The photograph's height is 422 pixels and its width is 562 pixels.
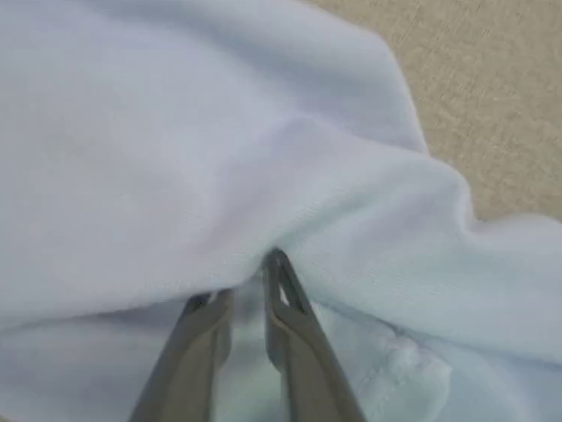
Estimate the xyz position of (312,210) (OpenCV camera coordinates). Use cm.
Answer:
(0.9, 0.0, 11.3)

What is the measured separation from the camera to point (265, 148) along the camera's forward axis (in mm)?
126

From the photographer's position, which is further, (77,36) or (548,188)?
(548,188)

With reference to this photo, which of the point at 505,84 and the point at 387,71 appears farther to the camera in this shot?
the point at 505,84

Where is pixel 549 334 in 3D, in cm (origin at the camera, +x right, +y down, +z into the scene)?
(8.3, 3.8, 12.3)

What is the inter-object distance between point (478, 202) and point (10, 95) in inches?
6.69

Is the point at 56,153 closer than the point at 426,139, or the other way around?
the point at 56,153

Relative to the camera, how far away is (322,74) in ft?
0.443

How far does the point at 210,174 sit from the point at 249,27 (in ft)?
0.180

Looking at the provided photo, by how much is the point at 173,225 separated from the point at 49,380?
64 mm

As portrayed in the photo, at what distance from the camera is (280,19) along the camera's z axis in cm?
12.9

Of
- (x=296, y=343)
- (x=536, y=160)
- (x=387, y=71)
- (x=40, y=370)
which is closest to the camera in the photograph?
(x=296, y=343)

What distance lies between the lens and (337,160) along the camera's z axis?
0.386ft

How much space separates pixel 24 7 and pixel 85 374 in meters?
0.122

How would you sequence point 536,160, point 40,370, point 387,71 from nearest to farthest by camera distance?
1. point 40,370
2. point 387,71
3. point 536,160

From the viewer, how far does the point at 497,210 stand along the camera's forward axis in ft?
0.472

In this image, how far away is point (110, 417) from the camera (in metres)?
0.103

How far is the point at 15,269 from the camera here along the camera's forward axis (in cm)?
10.5

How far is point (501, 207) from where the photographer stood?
144mm

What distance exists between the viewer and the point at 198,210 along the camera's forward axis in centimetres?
11.4

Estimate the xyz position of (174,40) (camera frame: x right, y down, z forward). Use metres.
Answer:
(-0.039, -0.063, 0.134)

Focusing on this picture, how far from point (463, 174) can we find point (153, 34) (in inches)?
4.97

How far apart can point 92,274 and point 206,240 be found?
0.037m
